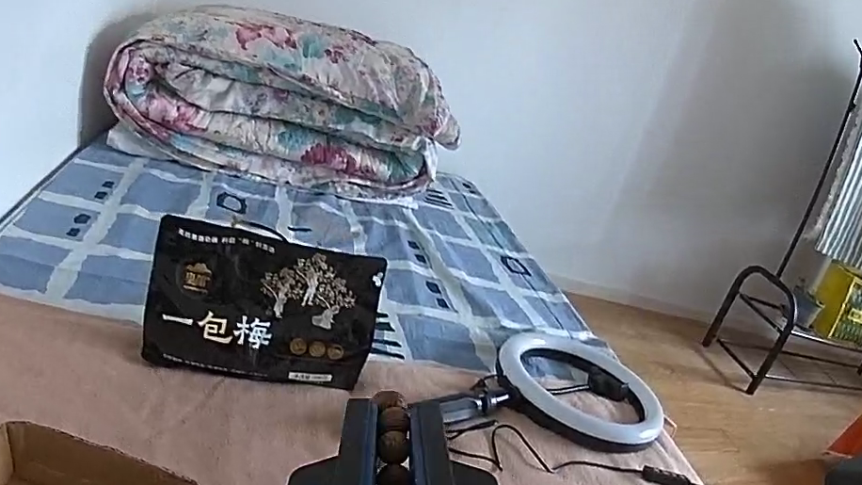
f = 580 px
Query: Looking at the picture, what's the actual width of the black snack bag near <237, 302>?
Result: 144mm
